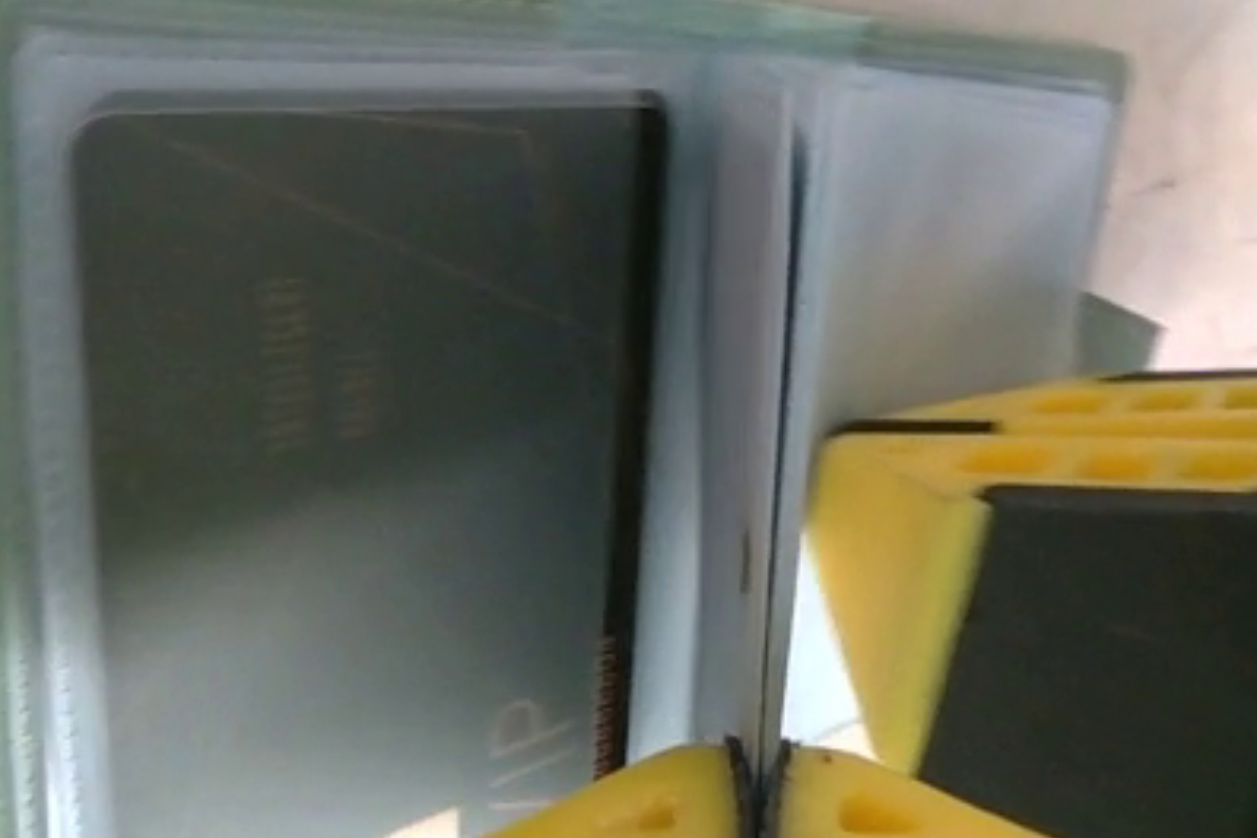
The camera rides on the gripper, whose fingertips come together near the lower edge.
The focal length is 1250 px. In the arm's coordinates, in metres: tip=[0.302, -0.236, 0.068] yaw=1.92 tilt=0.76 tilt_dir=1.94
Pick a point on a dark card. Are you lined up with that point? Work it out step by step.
Dark card: pixel (357, 534)
Going straight down, the gripper lands at: (408, 541)
Gap right in the image ≈ -0.004 m
Gap up in the image ≈ 0.003 m
Image right, in the arm's axes = (cos(yaw), sin(yaw)) = (cos(1.92), sin(1.92)) = (-0.342, 0.940)
Image up, in the arm's axes = (-sin(yaw), cos(yaw)) = (-0.940, -0.342)
Move = gap right × image right + gap up × image up = -0.004 × (-0.342, 0.940) + 0.003 × (-0.940, -0.342) = (-0.001, -0.005) m
Goal = tip + move = (0.302, -0.236) + (-0.001, -0.005) = (0.301, -0.241) m
Distance to move = √((-0.001)² + (-0.005)²) = 0.005 m
Lined up (within 0.02 m)? 0.005 < 0.02, so yes
